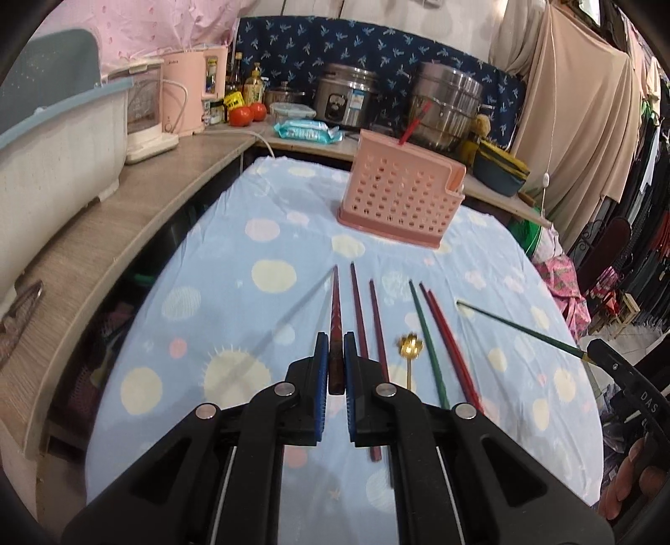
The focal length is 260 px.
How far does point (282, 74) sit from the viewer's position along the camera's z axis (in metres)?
0.957

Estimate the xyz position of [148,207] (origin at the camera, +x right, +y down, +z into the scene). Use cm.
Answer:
(-25.2, -8.7, 27.3)

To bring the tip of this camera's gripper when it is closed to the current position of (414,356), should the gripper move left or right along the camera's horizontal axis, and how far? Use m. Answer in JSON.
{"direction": "right", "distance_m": 0.084}

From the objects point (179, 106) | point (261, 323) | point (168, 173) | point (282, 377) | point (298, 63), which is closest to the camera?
point (282, 377)

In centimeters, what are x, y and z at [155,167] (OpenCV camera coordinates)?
(-33.6, -19.6, 36.6)

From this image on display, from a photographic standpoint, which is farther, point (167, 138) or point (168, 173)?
point (167, 138)

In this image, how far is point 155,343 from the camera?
197 mm

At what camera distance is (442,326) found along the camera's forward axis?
29.2 centimetres

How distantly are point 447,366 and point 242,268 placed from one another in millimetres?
262

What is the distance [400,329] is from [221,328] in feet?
0.628

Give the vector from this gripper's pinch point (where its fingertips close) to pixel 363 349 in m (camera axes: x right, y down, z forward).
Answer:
(0.028, 0.043, 0.120)

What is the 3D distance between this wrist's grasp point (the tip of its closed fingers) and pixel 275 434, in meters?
0.078

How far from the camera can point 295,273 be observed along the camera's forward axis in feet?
1.002

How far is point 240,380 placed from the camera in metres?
0.198

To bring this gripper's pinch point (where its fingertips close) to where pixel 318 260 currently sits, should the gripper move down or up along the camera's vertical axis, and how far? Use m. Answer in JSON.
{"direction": "up", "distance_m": 0.049}

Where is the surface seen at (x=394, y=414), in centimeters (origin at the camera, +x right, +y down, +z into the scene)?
(1.6, 3.9, 6.2)

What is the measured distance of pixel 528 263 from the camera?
49.5cm

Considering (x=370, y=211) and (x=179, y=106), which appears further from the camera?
(x=179, y=106)

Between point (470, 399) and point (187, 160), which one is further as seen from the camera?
point (187, 160)

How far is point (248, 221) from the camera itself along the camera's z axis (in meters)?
0.354

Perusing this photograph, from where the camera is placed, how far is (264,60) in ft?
2.934

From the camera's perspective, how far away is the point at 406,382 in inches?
9.13

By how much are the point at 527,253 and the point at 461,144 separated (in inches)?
21.26

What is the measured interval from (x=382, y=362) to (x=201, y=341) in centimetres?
17.7

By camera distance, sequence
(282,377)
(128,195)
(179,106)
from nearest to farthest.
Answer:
(282,377), (128,195), (179,106)

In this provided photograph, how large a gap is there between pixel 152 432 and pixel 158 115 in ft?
2.000

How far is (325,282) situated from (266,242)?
0.322 feet
